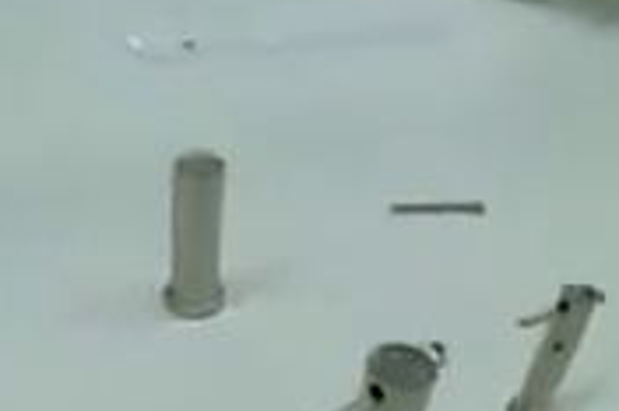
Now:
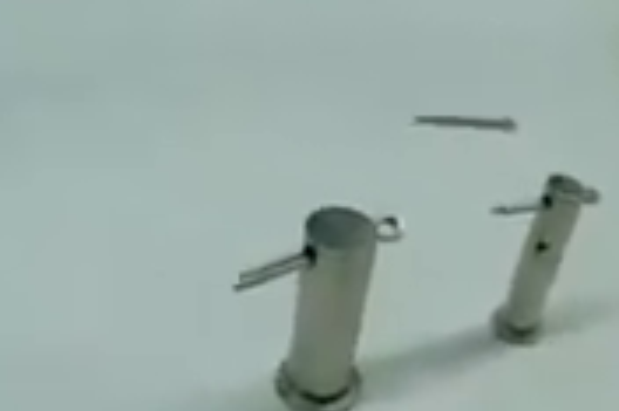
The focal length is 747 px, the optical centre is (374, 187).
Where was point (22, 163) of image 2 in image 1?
[10, 285]
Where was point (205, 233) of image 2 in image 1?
[216, 351]
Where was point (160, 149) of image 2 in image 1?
[148, 261]
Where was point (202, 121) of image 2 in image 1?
hidden
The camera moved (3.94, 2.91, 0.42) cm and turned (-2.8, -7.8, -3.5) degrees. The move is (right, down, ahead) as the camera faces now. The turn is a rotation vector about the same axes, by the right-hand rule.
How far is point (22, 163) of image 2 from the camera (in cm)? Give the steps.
In image 1: (10, 285)
Lens distortion: too large to triangulate
Estimated depth: about 29.9 cm
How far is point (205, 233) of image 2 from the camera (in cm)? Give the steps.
In image 1: (216, 351)
Lens distortion: too large to triangulate
Estimated depth: about 28.2 cm
